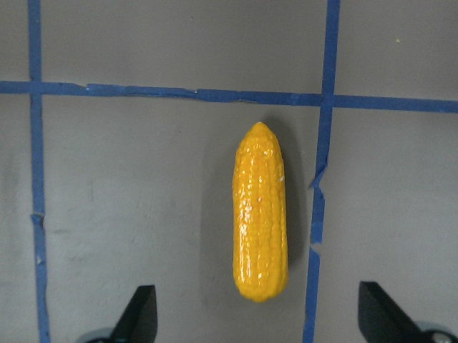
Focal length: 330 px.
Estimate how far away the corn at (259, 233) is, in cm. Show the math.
Actual size ≈ 12.8 cm
Edges: (259, 122), (260, 301)
Size in the image = √((260 - 259)² + (301 - 122)²) = 179 px
Distance = focal length · actual size / size in the image = 330 · 12.8 / 179 = 23.6 cm
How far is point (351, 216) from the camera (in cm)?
26.8
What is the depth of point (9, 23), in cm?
24.6
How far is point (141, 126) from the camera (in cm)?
25.7
